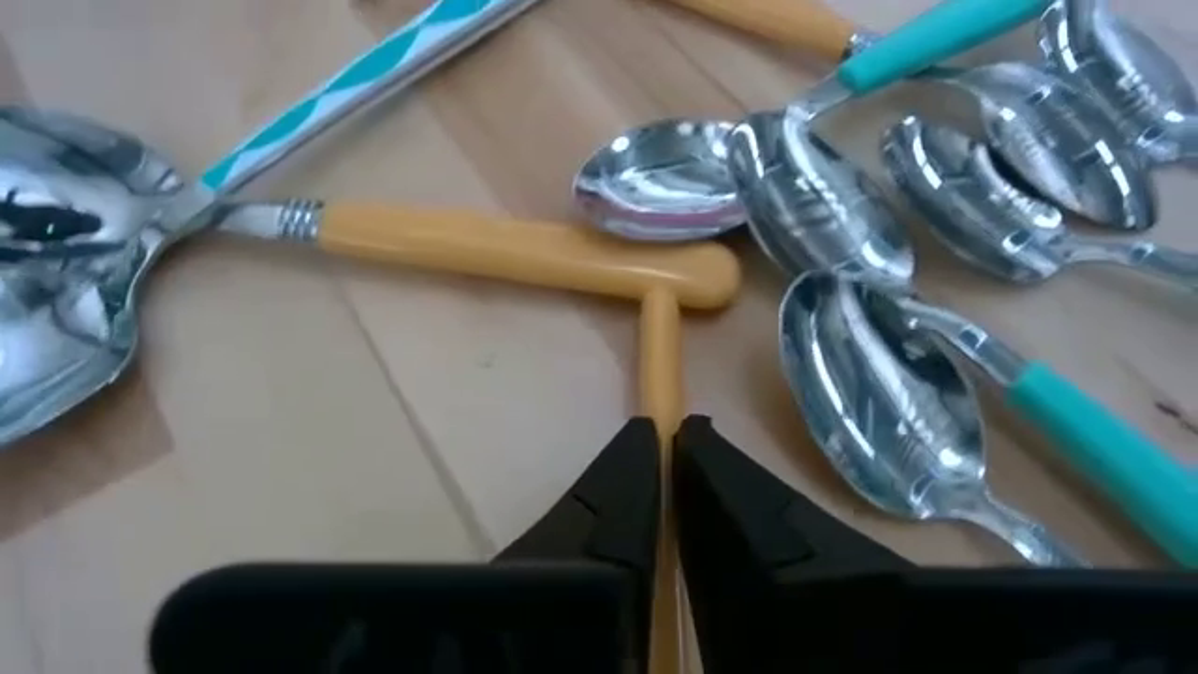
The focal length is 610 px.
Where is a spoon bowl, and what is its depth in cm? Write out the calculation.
Position in the image: (656, 190)
Endpoints: (574, 197), (728, 172)
Size in the image = sqrt((728 - 574)**2 + (197 - 172)**2) = 156 px
Actual size ~ 3.8 cm
Distance from the camera = focal length * actual size / size in the image = 610 * 3.8 / 156 = 14.9 cm
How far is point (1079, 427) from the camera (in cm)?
12.9
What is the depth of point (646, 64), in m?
0.18
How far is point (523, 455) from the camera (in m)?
0.13
